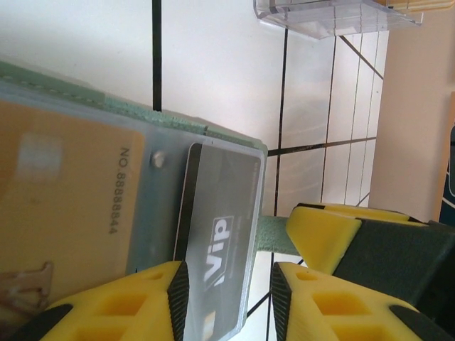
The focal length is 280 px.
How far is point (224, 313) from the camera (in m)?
0.13
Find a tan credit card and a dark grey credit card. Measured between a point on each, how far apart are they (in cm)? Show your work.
Tan credit card: pixel (70, 170), depth ≈ 6.7 cm
Dark grey credit card: pixel (222, 177), depth ≈ 11.6 cm
Difference across the image ≈ 3.6 cm
Depth difference = 11.6 − 6.7 = 4.9 cm
Distance = √(difference across the image² + depth difference²) = √(3.6² + 4.9²) = 6.1 cm
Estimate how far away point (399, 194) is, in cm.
52.3
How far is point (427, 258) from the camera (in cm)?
11.3
